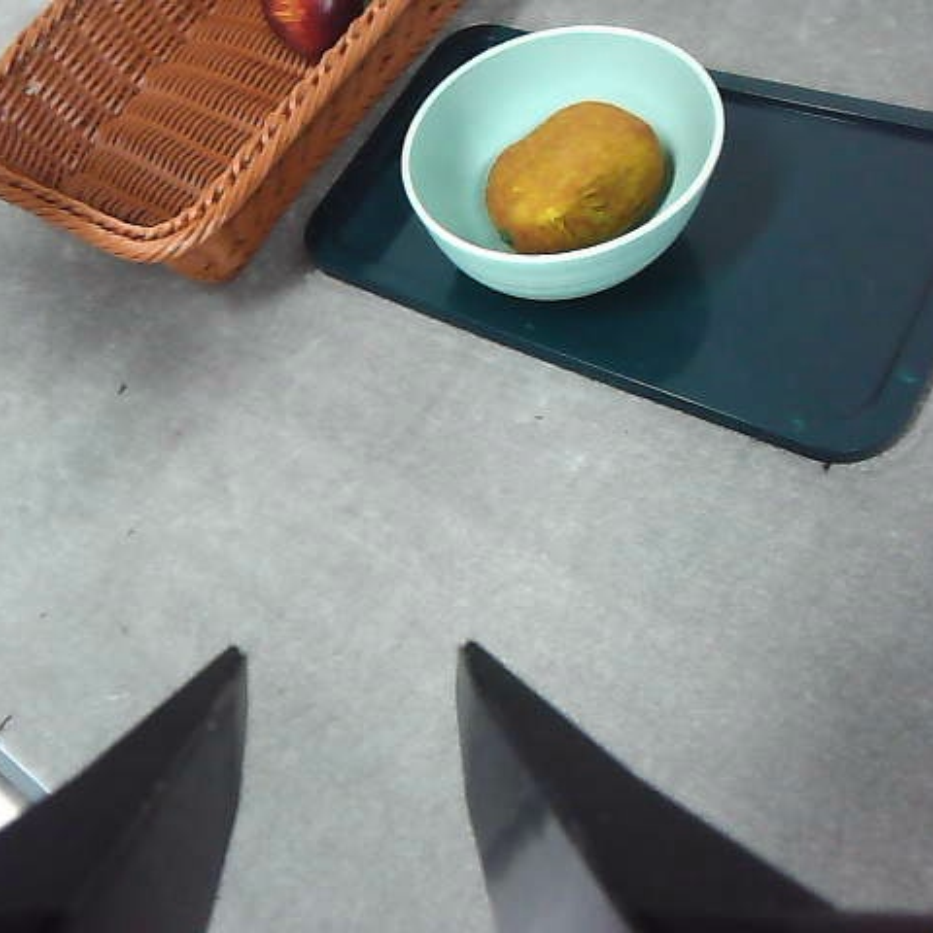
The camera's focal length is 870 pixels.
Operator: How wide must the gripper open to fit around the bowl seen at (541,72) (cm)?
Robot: 12.0 cm wide.
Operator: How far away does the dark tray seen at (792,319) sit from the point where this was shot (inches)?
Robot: The camera is 13.4 in from the dark tray seen at (792,319).
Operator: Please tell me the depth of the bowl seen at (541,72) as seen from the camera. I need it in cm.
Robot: Approximately 37.7 cm.
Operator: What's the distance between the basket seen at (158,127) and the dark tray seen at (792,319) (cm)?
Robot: Roughly 34.2 cm.
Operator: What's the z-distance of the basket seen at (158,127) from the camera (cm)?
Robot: 49.0 cm.
